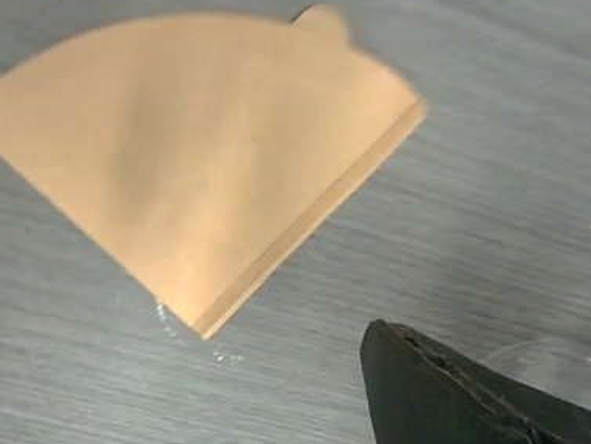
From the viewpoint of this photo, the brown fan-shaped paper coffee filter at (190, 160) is 23.3 centimetres away.
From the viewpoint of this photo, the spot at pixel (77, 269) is 23.5 centimetres away.
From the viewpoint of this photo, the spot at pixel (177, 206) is 23.6 centimetres away.
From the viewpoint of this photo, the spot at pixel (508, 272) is 27.6 centimetres away.
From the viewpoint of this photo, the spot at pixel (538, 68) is 25.5 centimetres away.
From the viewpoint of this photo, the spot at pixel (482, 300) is 27.7 centimetres away.
